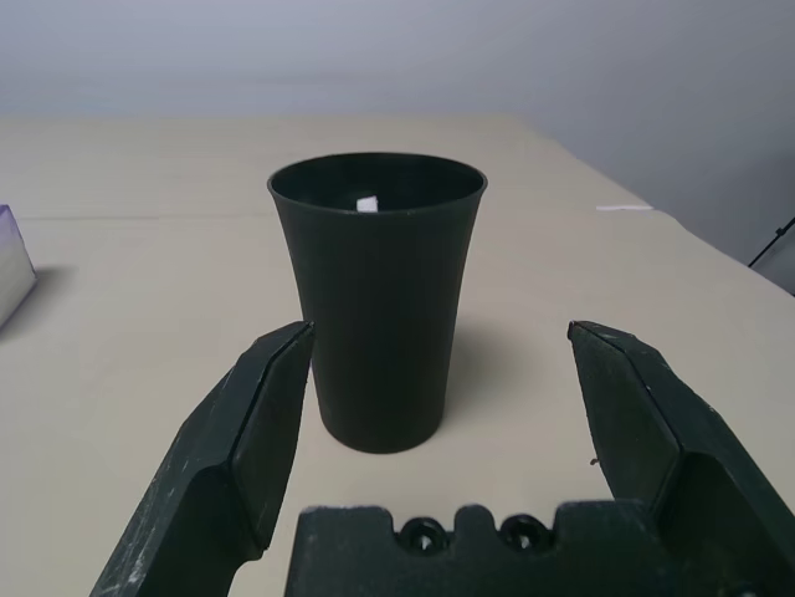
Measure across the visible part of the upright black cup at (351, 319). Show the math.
Physical size ~ 13.1 cm
Opposite edges: (330, 431), (383, 153)
Size in the image = sqrt((383 - 330)**2 + (431 - 153)**2) = 283 px
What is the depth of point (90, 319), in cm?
31.9
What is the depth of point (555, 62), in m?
1.109
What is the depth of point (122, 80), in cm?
101.5
